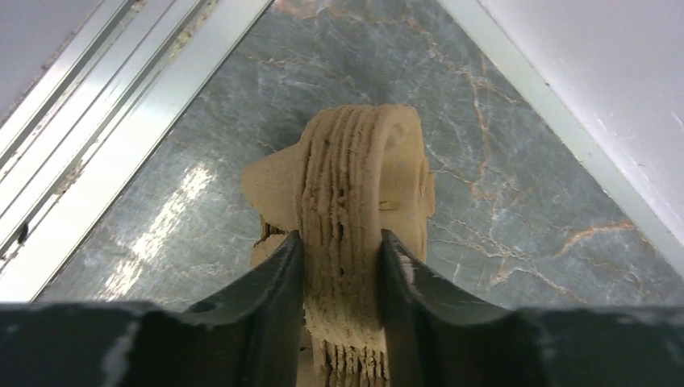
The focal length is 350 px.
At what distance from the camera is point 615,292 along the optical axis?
0.995ft

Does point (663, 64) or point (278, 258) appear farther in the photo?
point (663, 64)

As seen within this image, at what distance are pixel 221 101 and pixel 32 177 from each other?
0.367 ft

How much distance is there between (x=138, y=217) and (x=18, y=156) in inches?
2.76

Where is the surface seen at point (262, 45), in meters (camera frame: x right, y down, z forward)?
(-0.049, -0.086, 0.200)

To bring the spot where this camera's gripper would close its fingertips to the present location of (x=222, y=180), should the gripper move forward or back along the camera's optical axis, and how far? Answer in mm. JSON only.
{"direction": "forward", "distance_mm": 57}

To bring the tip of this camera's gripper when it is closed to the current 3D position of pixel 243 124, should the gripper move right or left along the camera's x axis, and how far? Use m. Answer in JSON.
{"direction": "left", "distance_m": 0.059}

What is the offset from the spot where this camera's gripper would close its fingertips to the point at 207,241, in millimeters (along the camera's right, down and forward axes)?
(-83, 10, 61)

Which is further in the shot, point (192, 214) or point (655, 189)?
point (655, 189)

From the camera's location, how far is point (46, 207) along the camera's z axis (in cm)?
19.3

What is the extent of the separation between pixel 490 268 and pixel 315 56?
19.7 cm

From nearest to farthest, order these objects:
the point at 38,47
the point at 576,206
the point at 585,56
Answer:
the point at 38,47, the point at 585,56, the point at 576,206

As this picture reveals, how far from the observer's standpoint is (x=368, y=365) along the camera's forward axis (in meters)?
0.161

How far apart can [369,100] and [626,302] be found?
0.297 m

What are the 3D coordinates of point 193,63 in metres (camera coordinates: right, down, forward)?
(-0.087, -0.074, 0.196)

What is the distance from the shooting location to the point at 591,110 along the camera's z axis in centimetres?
25.5

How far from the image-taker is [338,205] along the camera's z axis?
13.6cm

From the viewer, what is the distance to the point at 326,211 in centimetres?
13.6

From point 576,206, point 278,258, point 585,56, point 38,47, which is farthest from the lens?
point 576,206

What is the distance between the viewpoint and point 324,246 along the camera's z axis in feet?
0.450

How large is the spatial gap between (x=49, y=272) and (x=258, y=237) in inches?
4.52

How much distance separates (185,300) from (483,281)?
0.688 feet

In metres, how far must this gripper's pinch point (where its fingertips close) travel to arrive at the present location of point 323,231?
0.015

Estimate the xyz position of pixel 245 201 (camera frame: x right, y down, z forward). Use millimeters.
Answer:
(-62, 4, 212)

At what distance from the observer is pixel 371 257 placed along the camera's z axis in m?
0.132

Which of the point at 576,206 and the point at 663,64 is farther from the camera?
the point at 576,206

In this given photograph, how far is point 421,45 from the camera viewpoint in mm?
223
